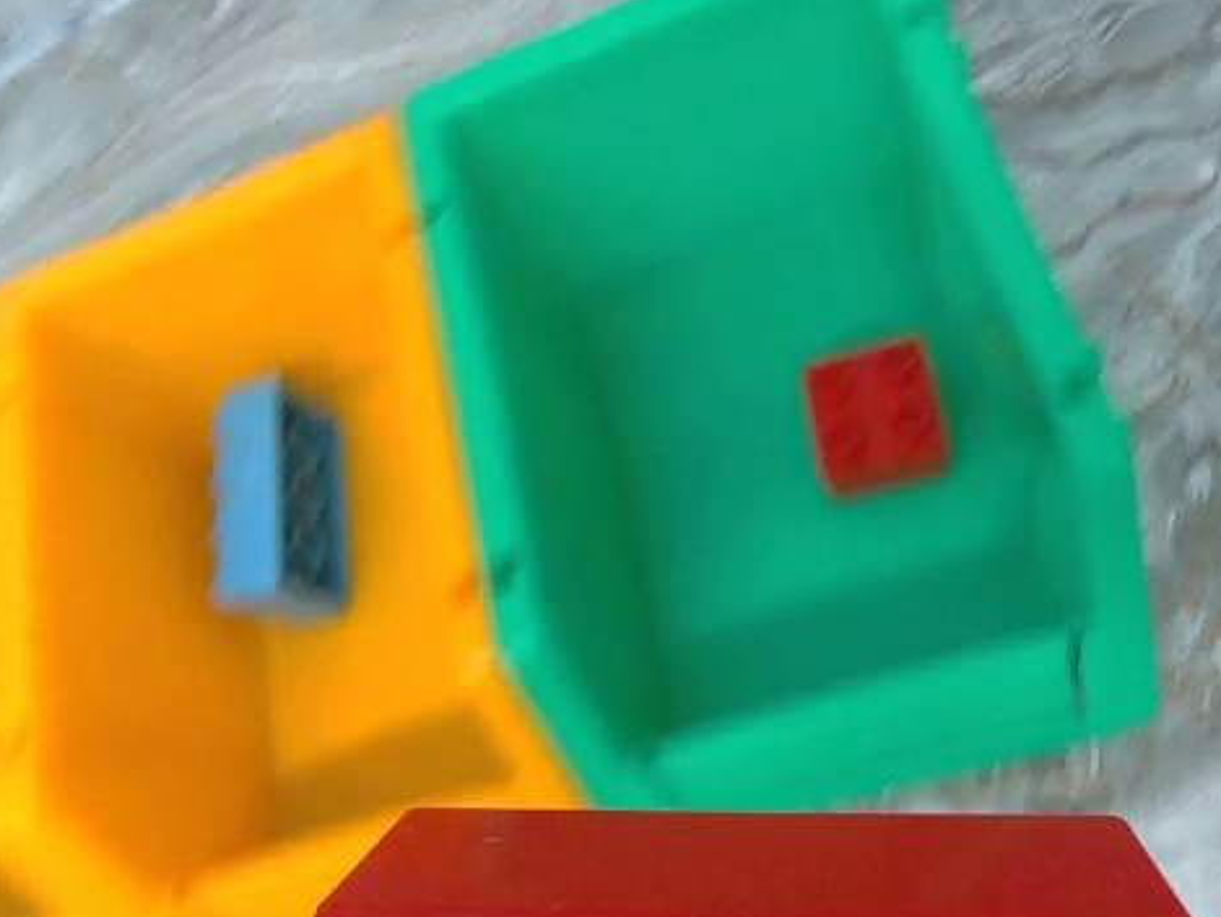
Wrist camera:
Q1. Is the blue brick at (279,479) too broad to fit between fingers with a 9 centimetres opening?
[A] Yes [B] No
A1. B

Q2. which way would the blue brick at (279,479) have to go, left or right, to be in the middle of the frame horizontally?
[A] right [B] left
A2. A

